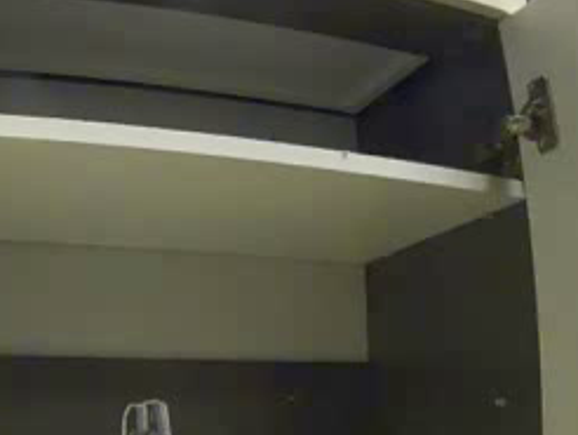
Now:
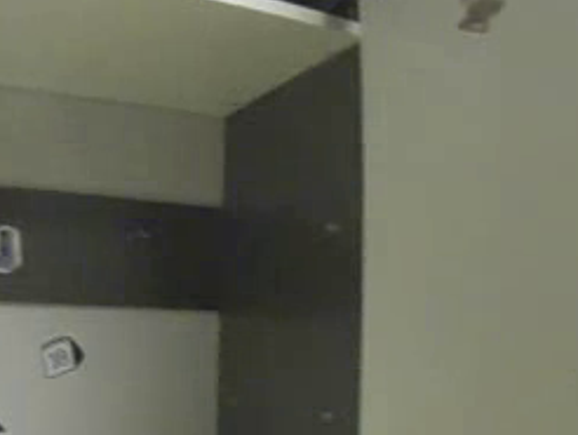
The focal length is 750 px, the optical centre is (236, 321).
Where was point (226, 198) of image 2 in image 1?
[372, 350]
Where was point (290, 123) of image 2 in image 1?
[445, 280]
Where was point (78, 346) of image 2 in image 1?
out of view
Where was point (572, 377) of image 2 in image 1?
out of view
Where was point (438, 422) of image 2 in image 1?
out of view
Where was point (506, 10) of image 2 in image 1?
out of view
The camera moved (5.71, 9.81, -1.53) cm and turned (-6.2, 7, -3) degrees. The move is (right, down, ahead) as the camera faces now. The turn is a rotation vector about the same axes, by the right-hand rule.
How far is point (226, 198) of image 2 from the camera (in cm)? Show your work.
Same point in image 1: (372, 350)
Lens distortion: too large to triangulate
Estimated depth ≈ 77.4 cm
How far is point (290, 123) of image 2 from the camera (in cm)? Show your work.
Same point in image 1: (445, 280)
Lens distortion: too large to triangulate
Estimated depth ≈ 65.6 cm
